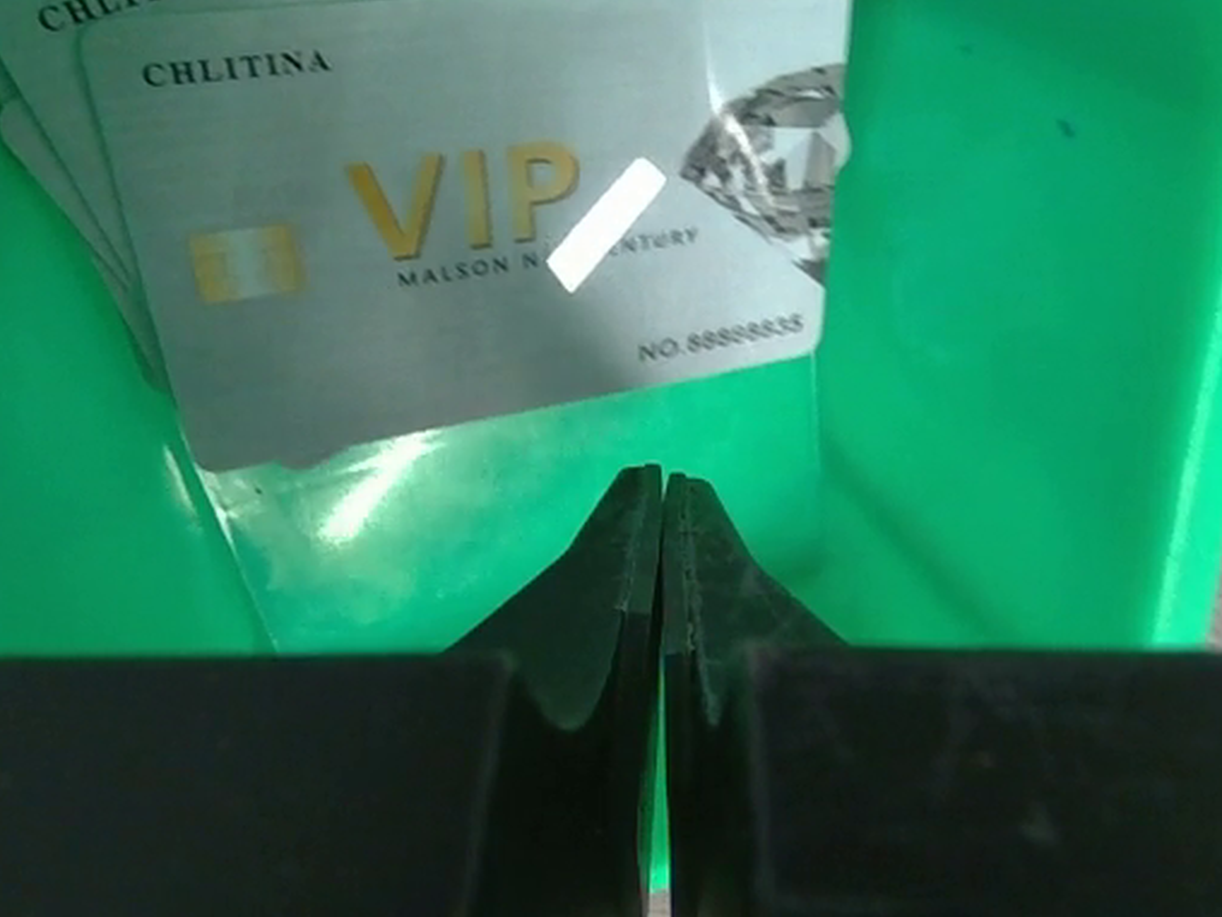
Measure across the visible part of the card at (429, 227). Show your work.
Real span ≈ 8.3 cm
Opposite edges: (134, 247), (830, 200)
Span in pixels = √((830 - 134)² + (247 - 200)²) = 698 px
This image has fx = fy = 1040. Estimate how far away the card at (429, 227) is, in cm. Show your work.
Depth = focal length · real span / span in pixels = 1040 · 8.3 / 698 = 12.4 cm
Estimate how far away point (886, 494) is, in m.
0.168
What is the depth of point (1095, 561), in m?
0.121
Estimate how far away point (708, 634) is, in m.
0.087
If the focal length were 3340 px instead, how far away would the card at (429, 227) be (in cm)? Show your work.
Depth = focal length · real span / span in pixels = 3340 · 8.3 / 698 = 39.7 cm
